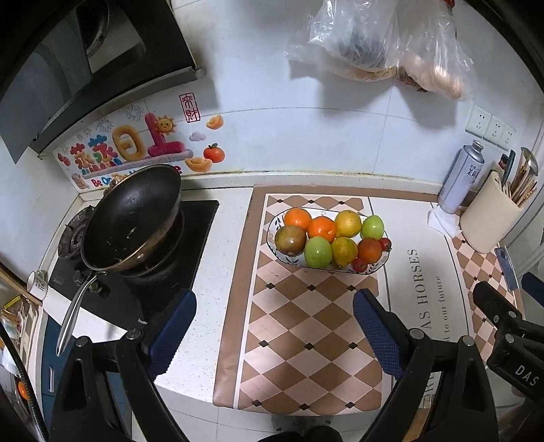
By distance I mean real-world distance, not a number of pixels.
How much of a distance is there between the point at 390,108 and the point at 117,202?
75.7 centimetres

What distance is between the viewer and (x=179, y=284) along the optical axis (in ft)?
1.410

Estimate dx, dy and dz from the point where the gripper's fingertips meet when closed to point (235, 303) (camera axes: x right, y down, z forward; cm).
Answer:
(-7.8, 11.3, 27.3)

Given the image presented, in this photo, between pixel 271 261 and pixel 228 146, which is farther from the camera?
pixel 228 146

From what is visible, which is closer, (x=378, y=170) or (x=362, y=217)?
(x=362, y=217)

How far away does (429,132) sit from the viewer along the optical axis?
1.276 ft

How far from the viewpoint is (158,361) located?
67 mm

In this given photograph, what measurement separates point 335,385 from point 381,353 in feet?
1.023

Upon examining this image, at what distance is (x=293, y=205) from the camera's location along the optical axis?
0.550 metres

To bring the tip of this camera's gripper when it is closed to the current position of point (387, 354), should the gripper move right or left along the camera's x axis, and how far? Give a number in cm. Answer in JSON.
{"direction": "right", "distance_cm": 5.1}

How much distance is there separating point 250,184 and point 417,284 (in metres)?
0.523

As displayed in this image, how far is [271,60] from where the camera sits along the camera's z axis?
1.062 ft

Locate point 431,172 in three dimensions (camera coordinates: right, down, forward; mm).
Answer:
(487, -180, 488)

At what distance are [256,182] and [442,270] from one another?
1.872 feet

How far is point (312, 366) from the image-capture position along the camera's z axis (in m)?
0.316

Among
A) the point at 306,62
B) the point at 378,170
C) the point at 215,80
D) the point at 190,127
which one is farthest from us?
the point at 378,170

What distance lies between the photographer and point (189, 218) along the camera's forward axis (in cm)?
54.9

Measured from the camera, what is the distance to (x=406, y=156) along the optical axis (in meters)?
0.469

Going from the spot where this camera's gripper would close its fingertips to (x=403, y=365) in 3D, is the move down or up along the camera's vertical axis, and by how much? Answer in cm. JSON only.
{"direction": "down", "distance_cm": 1.9}

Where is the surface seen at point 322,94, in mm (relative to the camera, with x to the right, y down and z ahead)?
(106, -299, 377)

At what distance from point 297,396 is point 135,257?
1.276 feet

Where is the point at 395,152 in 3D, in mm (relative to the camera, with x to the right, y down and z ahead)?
(331, -211, 467)

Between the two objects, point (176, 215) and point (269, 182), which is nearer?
point (176, 215)

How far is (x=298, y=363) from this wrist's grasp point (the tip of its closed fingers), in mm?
285

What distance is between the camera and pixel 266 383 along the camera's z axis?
30.3 centimetres

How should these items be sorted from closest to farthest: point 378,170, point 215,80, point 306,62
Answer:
point 306,62
point 215,80
point 378,170

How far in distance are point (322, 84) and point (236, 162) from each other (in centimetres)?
31.5
